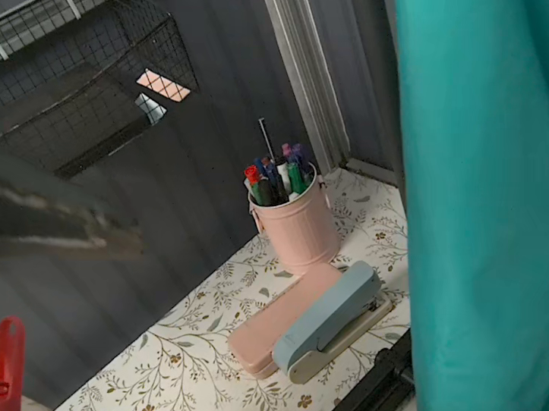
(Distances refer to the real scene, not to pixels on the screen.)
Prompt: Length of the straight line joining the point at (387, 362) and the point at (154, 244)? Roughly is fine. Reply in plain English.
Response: About 41 centimetres, straight-line.

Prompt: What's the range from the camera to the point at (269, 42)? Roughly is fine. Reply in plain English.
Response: Roughly 81 centimetres from the viewpoint.

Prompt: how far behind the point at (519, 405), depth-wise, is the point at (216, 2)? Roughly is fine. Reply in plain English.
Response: Close to 59 centimetres.

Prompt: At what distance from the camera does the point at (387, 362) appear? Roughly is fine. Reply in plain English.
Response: Looks like 50 centimetres.

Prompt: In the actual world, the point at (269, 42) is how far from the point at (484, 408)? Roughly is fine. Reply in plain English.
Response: Best guess: 71 centimetres.

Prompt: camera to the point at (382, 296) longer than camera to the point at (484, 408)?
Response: Yep

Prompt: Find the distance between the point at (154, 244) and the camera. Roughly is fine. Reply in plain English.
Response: The point at (154, 244) sits about 77 centimetres away.

